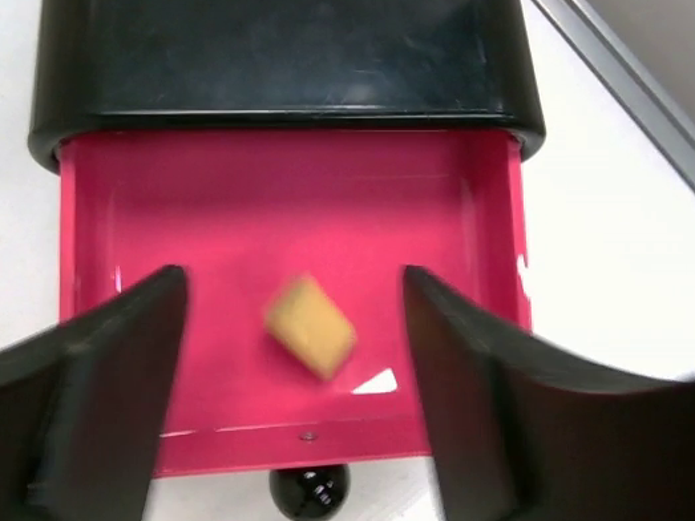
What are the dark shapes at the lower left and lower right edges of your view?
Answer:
They look like the two fingers of my gripper.
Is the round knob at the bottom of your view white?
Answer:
No, the round knob is black.
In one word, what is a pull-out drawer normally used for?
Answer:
Storage
